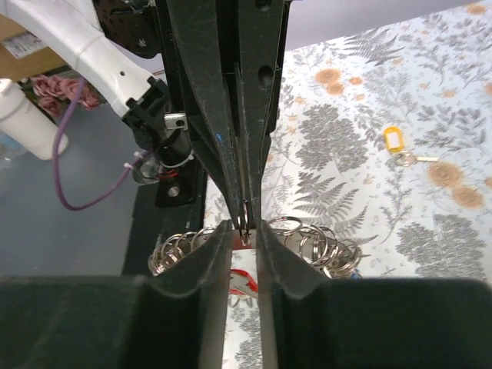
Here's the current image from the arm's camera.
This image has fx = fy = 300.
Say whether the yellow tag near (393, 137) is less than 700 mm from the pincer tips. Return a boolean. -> True
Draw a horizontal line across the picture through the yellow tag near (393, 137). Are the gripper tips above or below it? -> Below
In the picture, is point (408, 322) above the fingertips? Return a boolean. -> False
